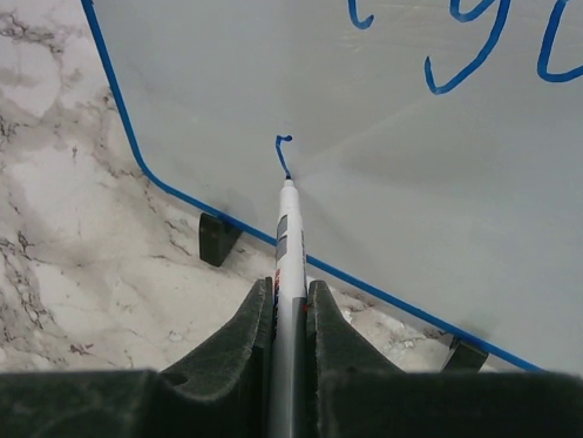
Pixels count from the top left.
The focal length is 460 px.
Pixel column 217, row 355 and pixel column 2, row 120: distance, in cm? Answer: roughly 34.1 cm
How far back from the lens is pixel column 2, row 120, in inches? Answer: I'd say 13.8 in.
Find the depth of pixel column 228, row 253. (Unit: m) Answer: I'd estimate 0.263 m.
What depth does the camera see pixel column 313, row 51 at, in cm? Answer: About 15.2 cm.
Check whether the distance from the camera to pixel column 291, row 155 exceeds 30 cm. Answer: Nope.
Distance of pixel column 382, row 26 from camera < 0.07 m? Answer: Nope.
